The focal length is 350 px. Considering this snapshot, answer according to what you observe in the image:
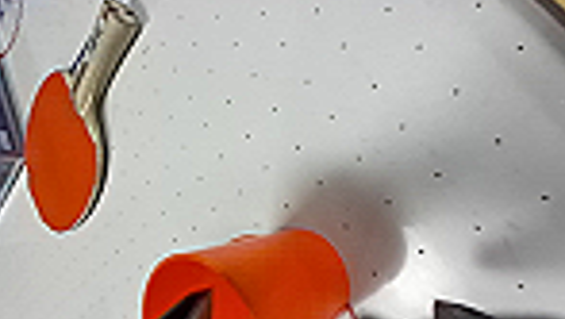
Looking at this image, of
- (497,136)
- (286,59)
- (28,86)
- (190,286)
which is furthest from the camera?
(28,86)

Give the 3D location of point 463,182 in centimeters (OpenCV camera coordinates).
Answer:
(7.4, 0.9, 14.6)

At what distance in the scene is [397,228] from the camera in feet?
0.534

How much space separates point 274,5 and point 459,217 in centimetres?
14.4

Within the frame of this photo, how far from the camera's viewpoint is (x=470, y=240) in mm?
146

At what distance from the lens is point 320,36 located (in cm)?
18.0

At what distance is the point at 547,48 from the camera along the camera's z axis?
12.8cm

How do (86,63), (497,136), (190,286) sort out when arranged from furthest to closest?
(86,63) > (190,286) > (497,136)

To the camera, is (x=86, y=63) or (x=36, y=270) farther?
(x=36, y=270)

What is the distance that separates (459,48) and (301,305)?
0.400 feet

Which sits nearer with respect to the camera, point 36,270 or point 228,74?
point 228,74

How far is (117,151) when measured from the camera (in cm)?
29.2

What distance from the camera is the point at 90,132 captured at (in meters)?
0.296

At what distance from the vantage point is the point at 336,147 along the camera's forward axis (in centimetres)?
17.8

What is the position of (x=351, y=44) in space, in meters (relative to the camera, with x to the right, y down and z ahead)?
(0.034, -0.057, 0.171)

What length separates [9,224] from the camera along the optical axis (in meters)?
0.443

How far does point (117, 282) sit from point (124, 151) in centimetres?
11.7

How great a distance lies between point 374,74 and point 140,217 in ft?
0.699

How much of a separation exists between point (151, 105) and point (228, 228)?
0.378 ft

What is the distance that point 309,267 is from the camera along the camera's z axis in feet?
0.505

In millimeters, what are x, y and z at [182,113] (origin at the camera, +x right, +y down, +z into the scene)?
(-71, -33, 244)

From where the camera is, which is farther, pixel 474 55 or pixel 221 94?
pixel 221 94

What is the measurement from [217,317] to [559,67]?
183mm
